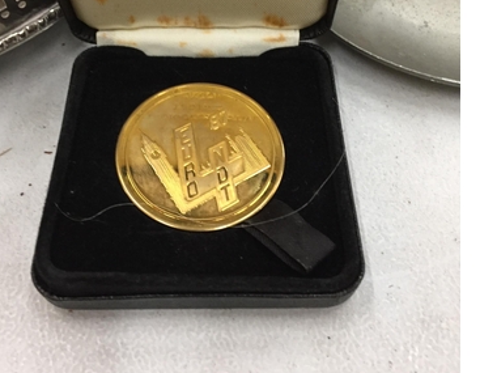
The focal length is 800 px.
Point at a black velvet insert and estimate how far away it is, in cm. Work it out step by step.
Pixel: (158, 251)
Opposite edges: (43, 217), (344, 160)
Apparent span = √((344 - 43)² + (217 - 160)²) = 306 px
Real span ≈ 8.9 cm
Depth = focal length · real span / apparent span = 800 · 8.9 / 306 = 23.3 cm
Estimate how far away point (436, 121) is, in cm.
26.1
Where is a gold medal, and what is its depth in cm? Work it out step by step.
Pixel: (199, 157)
Opposite edges: (117, 156), (283, 159)
Apparent span = √((283 - 117)² + (159 - 156)²) = 166 px
Real span ≈ 5.1 cm
Depth = focal length · real span / apparent span = 800 · 5.1 / 166 = 24.6 cm
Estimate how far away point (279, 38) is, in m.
0.260
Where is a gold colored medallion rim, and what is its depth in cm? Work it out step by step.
Pixel: (187, 219)
Opposite edges: (115, 159), (283, 169)
Apparent span = √((283 - 115)² + (169 - 159)²) = 168 px
Real span ≈ 4.9 cm
Depth = focal length · real span / apparent span = 800 · 4.9 / 168 = 23.3 cm
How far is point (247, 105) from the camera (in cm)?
25.4
